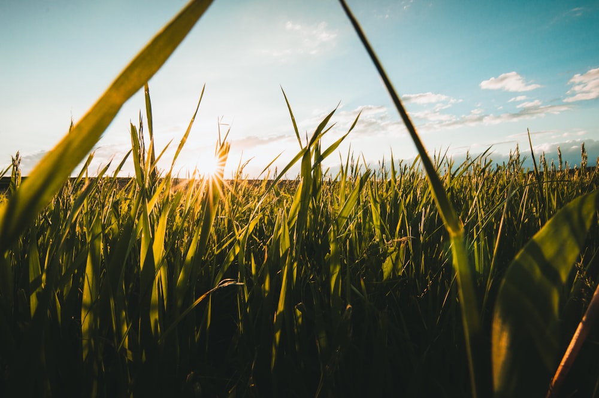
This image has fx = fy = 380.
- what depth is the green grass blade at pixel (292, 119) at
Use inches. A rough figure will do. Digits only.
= 21
